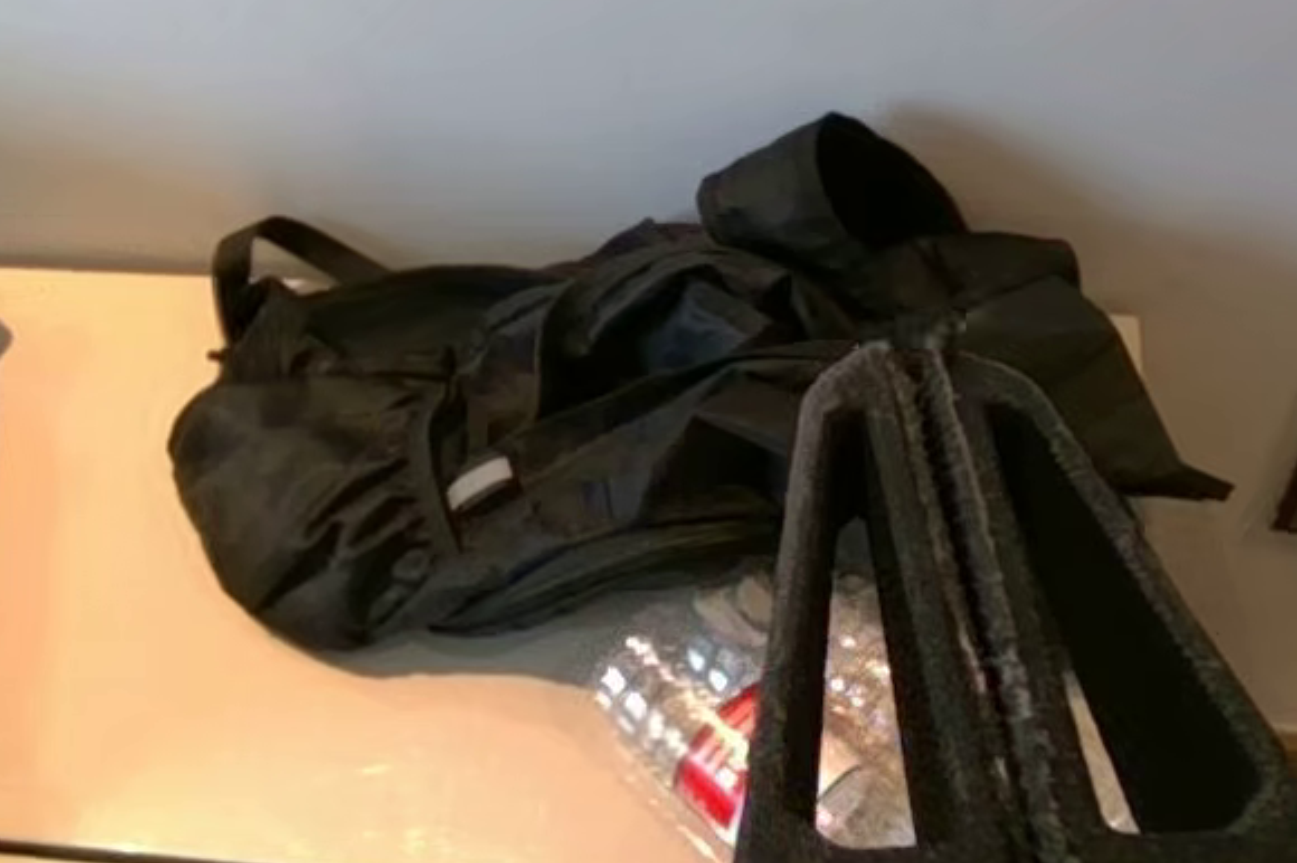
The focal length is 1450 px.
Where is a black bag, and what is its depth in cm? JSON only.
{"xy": [481, 446], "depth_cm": 69.3}
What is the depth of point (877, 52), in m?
0.684
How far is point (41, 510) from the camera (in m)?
0.796
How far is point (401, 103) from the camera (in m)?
0.748
